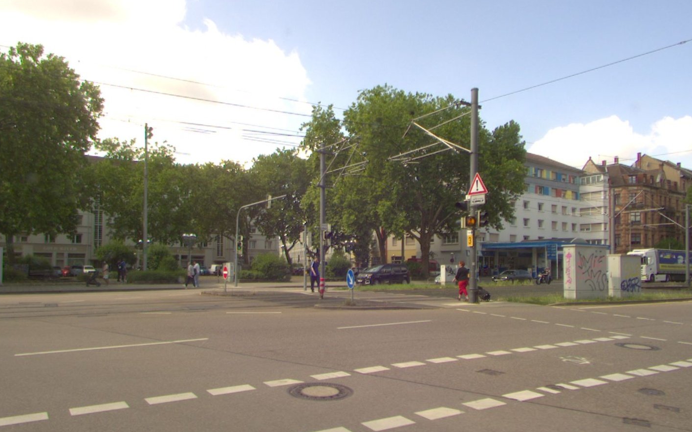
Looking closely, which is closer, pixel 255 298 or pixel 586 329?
pixel 586 329

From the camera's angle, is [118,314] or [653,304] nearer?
[118,314]

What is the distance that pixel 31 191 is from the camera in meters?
29.7

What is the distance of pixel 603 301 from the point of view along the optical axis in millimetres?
18828

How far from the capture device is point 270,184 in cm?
7014

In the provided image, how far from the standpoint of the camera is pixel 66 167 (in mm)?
31107

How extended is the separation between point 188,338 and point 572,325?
9.56 meters

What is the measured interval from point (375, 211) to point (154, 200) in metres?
28.8

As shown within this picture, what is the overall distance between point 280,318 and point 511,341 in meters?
5.68

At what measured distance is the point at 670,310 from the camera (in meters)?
17.6

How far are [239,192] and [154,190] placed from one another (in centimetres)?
1304

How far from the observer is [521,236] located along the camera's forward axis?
7972 centimetres

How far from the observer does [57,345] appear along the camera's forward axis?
791 centimetres

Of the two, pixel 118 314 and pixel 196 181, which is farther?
pixel 196 181

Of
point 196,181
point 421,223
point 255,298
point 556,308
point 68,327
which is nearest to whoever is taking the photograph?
point 68,327

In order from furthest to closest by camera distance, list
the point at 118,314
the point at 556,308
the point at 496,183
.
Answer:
1. the point at 496,183
2. the point at 556,308
3. the point at 118,314

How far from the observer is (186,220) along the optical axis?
6310 centimetres

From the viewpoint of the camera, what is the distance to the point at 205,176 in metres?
69.7

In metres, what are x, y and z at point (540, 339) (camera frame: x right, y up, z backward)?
(4.05, -2.49, -10.04)

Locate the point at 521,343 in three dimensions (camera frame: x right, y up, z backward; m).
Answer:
(3.45, -2.43, -9.42)

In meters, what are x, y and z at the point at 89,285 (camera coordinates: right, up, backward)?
(-16.59, -4.34, -30.21)

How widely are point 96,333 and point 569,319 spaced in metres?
12.2

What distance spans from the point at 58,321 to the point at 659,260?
6729cm
